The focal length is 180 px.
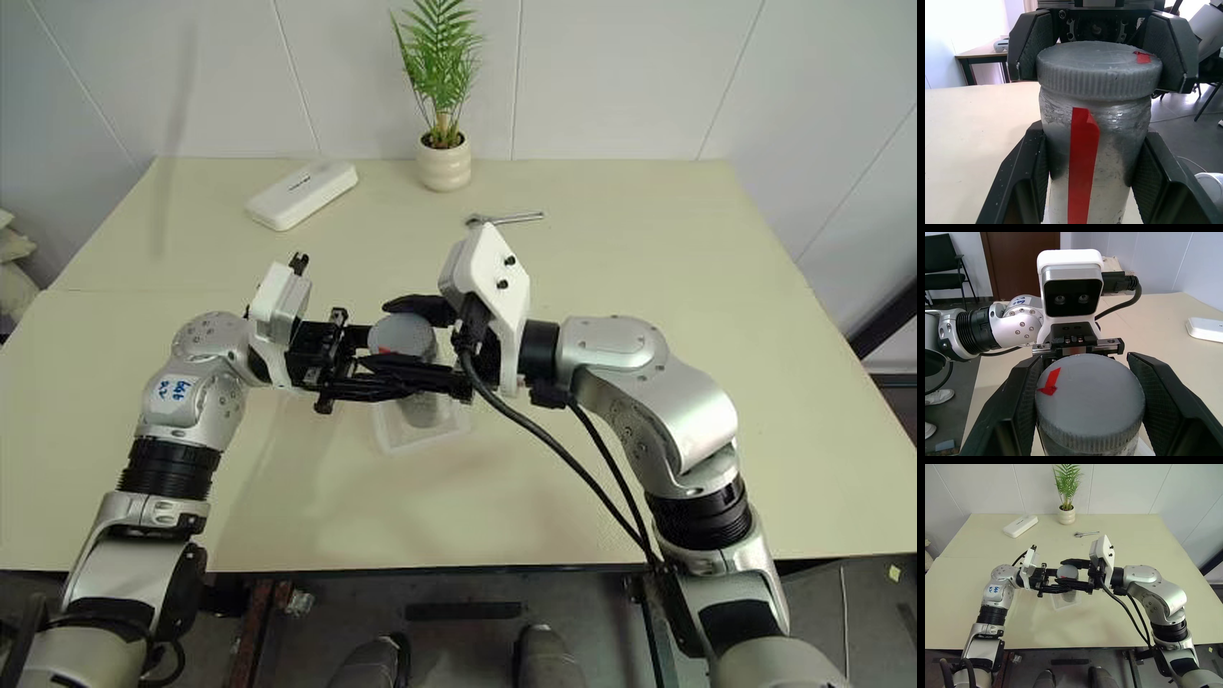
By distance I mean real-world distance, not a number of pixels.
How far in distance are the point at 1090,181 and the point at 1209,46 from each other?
0.913ft

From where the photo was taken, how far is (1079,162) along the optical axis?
0.066 metres

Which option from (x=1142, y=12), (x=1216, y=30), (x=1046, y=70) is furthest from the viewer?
(x=1216, y=30)

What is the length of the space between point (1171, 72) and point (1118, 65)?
20 millimetres

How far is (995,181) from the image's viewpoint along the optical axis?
0.060 m

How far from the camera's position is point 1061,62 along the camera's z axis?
0.059m

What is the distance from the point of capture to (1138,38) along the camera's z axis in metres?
0.106

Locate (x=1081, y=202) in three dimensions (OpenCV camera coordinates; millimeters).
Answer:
(3, 37, 76)

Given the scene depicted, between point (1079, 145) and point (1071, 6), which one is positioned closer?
point (1079, 145)

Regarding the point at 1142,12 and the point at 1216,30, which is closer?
the point at 1142,12

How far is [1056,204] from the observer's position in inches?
3.38

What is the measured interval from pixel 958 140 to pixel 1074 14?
1.222 ft

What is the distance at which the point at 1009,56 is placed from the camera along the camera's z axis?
6.3 centimetres

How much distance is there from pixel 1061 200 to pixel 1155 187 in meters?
0.041

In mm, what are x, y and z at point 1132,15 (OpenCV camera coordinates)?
(33, -54, 102)

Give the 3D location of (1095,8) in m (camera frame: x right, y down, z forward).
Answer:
(0.012, -0.058, 0.101)

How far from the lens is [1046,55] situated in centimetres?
6.6

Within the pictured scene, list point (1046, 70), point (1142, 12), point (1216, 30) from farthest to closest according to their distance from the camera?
point (1216, 30), point (1142, 12), point (1046, 70)

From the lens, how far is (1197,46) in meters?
0.063

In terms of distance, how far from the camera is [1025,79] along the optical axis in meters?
0.066

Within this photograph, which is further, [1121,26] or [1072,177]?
[1121,26]

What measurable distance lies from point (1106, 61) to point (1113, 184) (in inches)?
1.87
